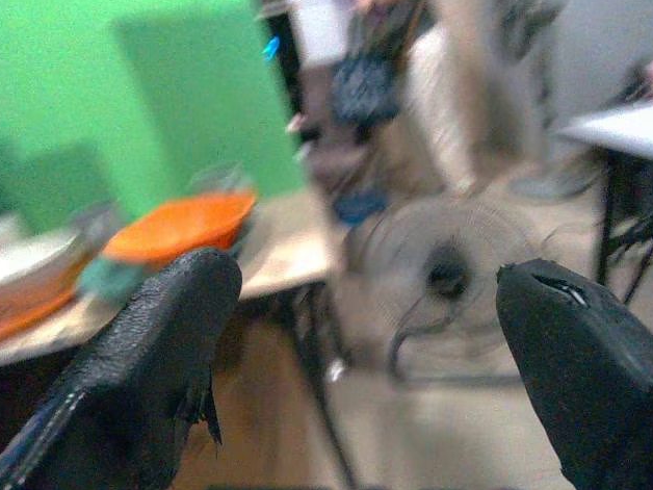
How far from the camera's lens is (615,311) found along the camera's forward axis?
0.232ft

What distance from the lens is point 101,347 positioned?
62 mm

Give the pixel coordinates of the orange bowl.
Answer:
[180, 225]

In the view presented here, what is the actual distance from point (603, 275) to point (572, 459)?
2.748ft

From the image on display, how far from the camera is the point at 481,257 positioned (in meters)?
1.01

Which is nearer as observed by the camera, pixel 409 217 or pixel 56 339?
pixel 56 339

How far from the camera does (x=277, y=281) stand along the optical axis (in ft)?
1.56

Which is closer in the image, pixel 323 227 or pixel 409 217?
pixel 323 227

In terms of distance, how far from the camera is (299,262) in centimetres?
50.3

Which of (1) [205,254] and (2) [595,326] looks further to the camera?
(1) [205,254]

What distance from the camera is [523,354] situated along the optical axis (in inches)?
3.50

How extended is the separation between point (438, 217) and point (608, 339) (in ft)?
3.27

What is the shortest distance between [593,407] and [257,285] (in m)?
0.43

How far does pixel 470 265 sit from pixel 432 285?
0.10 metres

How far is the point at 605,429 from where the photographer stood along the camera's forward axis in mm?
66

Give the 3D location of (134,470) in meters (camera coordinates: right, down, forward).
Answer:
(-0.029, 0.034, 0.064)

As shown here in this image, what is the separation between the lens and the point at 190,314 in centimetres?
7.5

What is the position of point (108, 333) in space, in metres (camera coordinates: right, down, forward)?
(-0.033, 0.014, 0.065)
